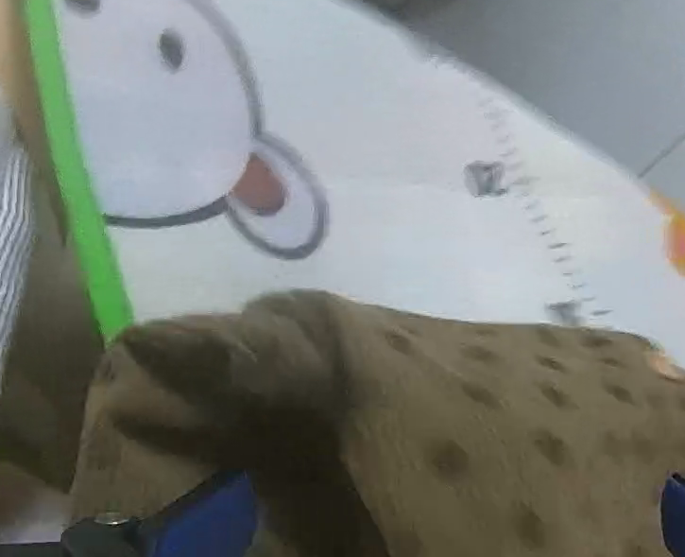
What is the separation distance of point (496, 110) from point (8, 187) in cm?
32.8

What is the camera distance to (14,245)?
24.6 cm

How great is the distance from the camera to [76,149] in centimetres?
25.3

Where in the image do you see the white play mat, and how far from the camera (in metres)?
(416,138), 0.402 metres

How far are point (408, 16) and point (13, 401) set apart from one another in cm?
197.0

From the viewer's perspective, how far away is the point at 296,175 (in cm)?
32.7

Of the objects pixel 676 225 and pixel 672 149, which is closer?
pixel 676 225

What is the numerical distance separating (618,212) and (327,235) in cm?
30.2

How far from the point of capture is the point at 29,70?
281 mm

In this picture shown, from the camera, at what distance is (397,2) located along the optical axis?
1979mm

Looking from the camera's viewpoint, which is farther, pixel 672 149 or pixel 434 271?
pixel 672 149

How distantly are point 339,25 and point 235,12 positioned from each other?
0.254 feet

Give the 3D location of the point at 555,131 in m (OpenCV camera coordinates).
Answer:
(0.159, -0.113, 0.516)

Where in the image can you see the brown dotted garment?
(501, 441)

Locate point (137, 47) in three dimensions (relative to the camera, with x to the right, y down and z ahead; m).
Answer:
(-0.096, -0.104, 0.304)

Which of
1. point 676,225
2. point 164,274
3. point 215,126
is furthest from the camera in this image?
point 676,225

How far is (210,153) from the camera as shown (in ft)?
0.989

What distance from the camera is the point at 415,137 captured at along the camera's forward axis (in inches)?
15.89

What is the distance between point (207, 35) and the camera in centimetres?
33.5
